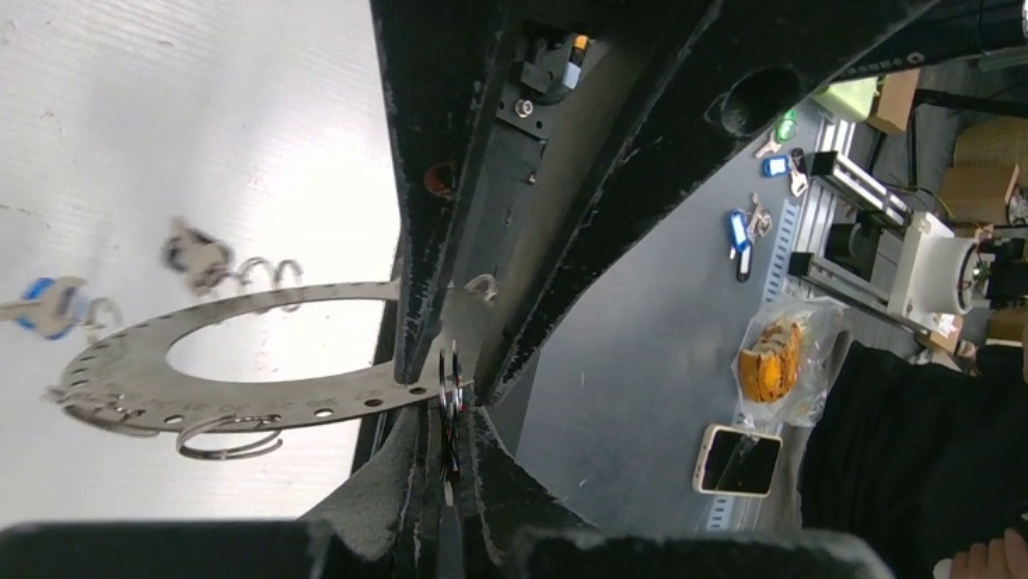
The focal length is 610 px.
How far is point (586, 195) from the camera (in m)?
0.09
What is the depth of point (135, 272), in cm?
34.4
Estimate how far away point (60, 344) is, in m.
0.33
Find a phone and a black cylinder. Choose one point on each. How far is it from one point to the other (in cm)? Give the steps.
Phone: at (741, 452), depth ≈ 72.3 cm
Black cylinder: at (981, 35), depth ≈ 53.7 cm
Difference in the image plane ≈ 42.5 cm
Depth difference = 72.3 - 53.7 = 18.6 cm
Distance = √(difference in the image plane² + depth difference²) = √(42.5² + 18.6²) = 46.4 cm
